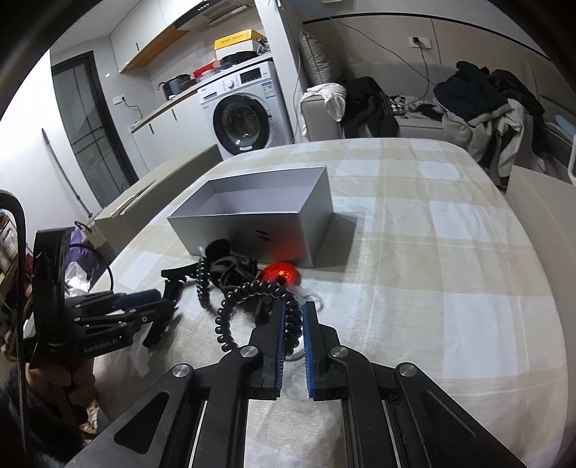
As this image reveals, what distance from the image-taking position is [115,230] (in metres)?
0.50

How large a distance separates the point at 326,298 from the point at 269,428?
0.12 m

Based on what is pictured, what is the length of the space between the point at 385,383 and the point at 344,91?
1.25 metres

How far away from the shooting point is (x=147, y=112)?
1.73 meters

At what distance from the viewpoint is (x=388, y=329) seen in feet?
0.49

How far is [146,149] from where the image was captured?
1.78m

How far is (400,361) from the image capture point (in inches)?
5.03

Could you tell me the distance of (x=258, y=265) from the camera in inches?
9.26

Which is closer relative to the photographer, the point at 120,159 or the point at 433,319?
the point at 433,319

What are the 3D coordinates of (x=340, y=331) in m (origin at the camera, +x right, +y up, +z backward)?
(0.035, -0.062, -0.159)

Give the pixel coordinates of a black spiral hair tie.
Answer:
(248, 292)

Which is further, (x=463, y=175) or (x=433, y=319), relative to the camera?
(x=463, y=175)

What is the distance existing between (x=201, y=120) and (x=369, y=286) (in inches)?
71.63

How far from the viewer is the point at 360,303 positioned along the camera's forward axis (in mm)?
172

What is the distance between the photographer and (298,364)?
5.77 inches

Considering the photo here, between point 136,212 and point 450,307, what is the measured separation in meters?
0.62

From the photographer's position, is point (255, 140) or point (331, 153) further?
point (255, 140)

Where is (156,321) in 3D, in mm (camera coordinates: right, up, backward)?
(-138, -71, -182)
